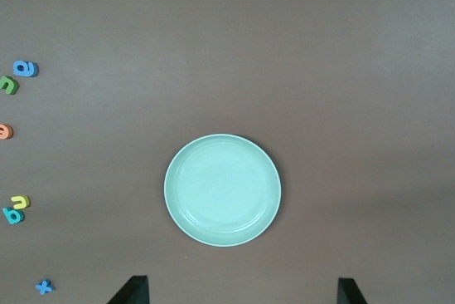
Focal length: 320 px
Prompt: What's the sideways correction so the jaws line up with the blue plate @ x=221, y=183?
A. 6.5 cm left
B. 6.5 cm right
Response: A.

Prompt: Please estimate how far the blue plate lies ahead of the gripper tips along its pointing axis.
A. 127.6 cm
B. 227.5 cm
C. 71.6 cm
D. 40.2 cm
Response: D.

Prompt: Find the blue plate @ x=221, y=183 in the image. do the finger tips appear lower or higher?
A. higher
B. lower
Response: B.

